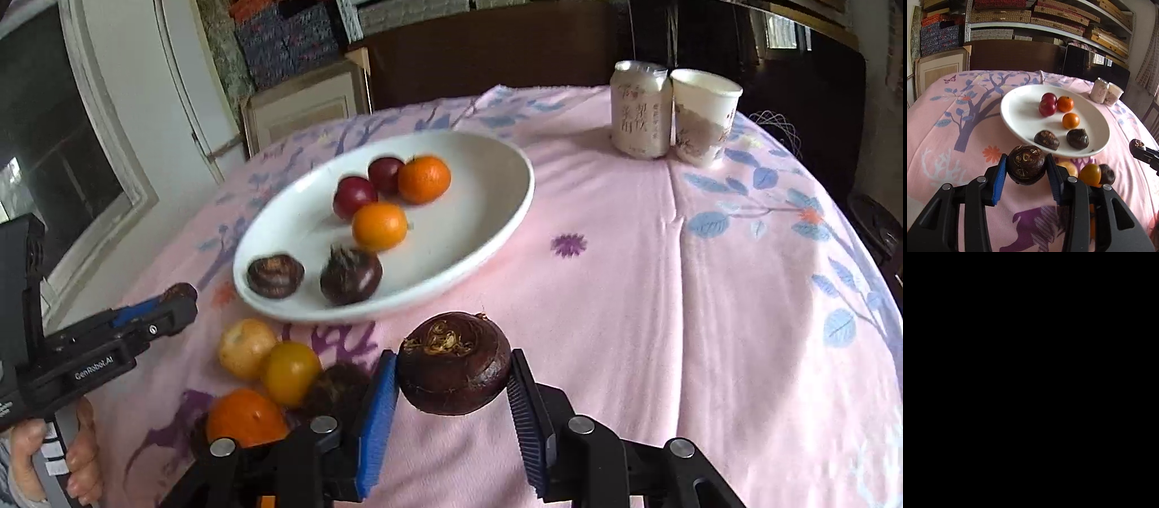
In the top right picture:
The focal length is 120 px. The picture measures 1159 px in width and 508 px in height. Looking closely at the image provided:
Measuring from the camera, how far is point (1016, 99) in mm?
293

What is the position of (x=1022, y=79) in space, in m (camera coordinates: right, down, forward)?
(-0.037, -0.174, 0.429)

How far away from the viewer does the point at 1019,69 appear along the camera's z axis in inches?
39.82

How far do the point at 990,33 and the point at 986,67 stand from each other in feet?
1.131

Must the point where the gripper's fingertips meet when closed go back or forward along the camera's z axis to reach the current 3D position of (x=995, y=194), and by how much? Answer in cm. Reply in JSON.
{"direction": "back", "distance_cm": 6.5}

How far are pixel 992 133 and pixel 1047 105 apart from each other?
129 millimetres

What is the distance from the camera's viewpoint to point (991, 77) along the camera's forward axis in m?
0.408

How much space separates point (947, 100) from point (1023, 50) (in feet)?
2.936

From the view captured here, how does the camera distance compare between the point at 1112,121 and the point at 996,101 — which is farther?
the point at 1112,121

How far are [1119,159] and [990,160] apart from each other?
275 millimetres

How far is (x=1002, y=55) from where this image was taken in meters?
0.906

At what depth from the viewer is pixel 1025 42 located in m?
0.876

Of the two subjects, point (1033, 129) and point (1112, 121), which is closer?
point (1033, 129)

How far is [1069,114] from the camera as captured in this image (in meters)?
0.243

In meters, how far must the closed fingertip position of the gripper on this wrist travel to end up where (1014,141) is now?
0.086

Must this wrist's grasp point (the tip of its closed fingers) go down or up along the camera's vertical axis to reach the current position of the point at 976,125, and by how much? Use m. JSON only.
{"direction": "up", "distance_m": 0.037}

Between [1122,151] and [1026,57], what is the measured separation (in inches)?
40.72

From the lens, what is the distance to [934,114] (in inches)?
8.67

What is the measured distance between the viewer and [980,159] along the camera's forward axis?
0.173 metres

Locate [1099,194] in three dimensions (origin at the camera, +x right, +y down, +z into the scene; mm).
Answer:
(47, 46, 63)

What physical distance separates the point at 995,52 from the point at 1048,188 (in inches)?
43.01

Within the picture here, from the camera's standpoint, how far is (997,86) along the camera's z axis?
14.44 inches

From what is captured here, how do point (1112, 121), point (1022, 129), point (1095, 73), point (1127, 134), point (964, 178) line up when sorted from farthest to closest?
point (1095, 73)
point (1112, 121)
point (1127, 134)
point (1022, 129)
point (964, 178)

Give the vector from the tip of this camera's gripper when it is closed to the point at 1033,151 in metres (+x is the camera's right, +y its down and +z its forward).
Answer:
(0.008, -0.013, -0.021)

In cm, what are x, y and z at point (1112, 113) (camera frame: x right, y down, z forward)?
(29.9, -4.5, 37.0)

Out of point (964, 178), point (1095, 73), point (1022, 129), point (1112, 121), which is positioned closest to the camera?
point (964, 178)
